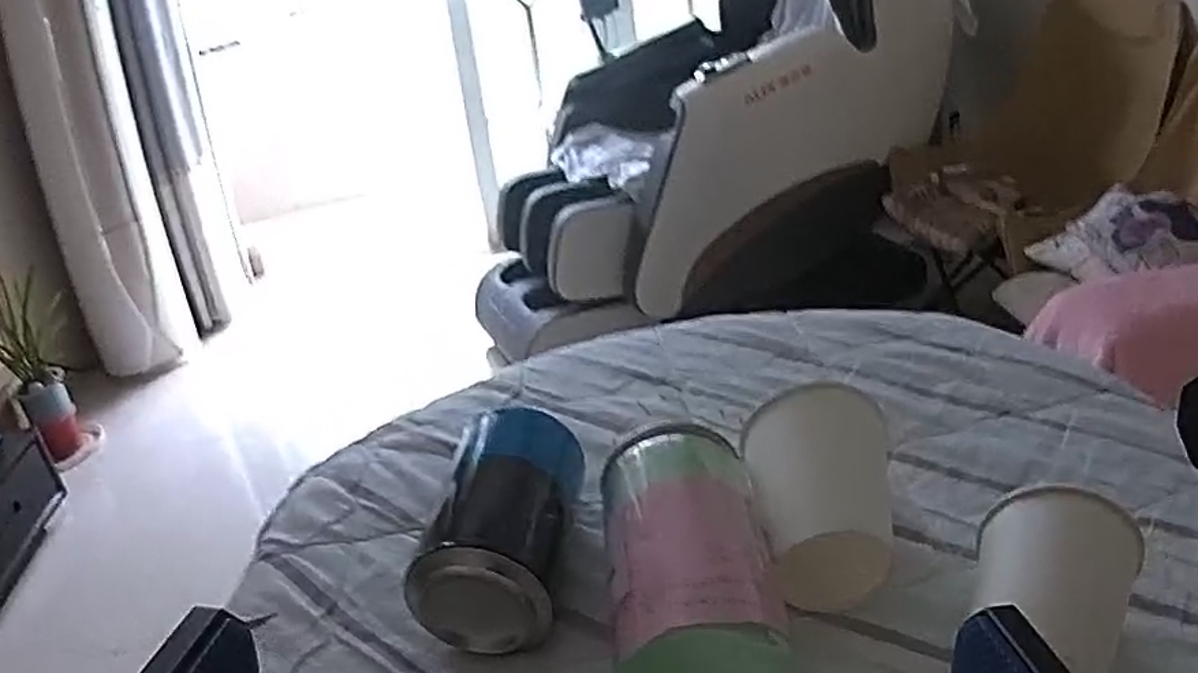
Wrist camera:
(1) Would a finger opening of 4 cm be wide enough for the white paper cup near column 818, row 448? Return a boolean.
Solution: false
(2) Should the white paper cup go left or right if it is to be horizontally centred in this photo?
Solution: left
